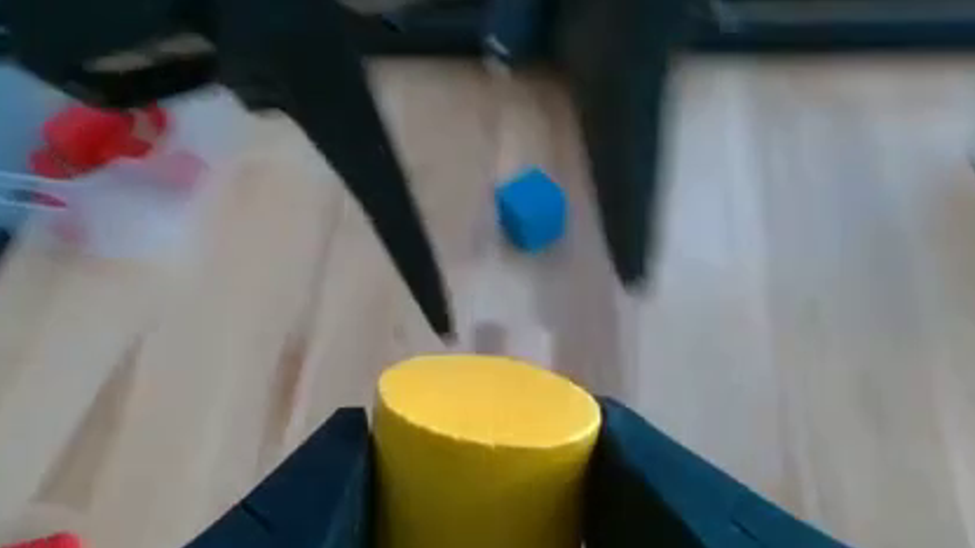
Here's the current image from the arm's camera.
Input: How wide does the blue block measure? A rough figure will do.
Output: 4 cm.
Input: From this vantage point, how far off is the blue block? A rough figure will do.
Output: 42 cm.
